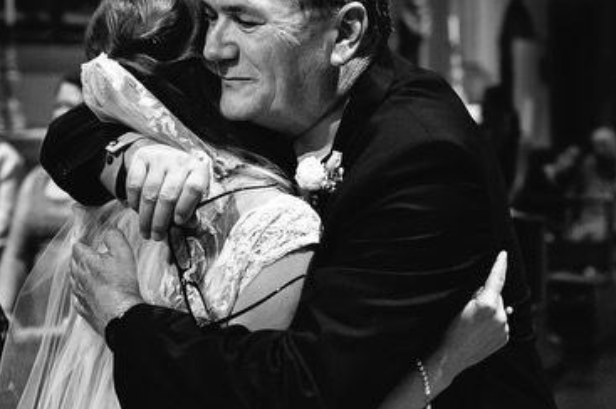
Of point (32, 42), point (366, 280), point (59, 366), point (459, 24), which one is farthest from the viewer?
point (459, 24)

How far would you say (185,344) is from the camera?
1.65 m

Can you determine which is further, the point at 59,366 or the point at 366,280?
the point at 59,366

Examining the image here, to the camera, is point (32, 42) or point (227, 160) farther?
point (32, 42)

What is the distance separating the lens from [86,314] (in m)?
1.81

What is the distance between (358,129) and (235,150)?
0.17 metres

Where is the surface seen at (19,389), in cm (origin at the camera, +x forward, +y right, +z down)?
(217, -43, 28)

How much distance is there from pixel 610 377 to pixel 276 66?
5787 mm

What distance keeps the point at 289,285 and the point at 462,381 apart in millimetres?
285

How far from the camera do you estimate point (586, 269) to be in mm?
8906

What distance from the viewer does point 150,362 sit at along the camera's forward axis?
1.67 metres

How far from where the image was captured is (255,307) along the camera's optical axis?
1.71 metres

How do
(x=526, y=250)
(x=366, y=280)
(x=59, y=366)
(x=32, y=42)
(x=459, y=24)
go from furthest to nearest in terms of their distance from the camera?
(x=459, y=24), (x=32, y=42), (x=526, y=250), (x=59, y=366), (x=366, y=280)

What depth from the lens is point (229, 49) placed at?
1.75 metres

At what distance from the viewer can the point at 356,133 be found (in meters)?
1.77

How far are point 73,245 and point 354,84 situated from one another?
0.46m

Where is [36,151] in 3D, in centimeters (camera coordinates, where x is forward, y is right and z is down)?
(846, -158, -31)

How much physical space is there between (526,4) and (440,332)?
13.7 m

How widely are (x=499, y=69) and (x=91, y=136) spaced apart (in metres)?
12.7

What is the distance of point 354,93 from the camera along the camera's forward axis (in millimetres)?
1797

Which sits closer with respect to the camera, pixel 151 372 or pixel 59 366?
pixel 151 372

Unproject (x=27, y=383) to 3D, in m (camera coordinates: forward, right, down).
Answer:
(2.08, -0.40, 0.26)

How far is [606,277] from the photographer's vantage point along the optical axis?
897cm
